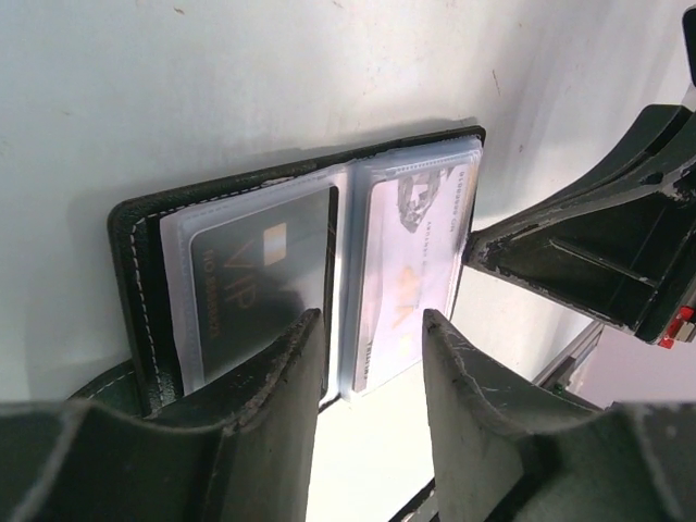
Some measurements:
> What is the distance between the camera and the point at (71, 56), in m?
0.087 m
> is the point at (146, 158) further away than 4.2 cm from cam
Yes
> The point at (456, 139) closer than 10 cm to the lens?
No
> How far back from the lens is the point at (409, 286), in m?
0.181 m
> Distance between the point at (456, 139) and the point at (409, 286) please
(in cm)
6.2 cm
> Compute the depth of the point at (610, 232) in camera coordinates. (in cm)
19.5 cm
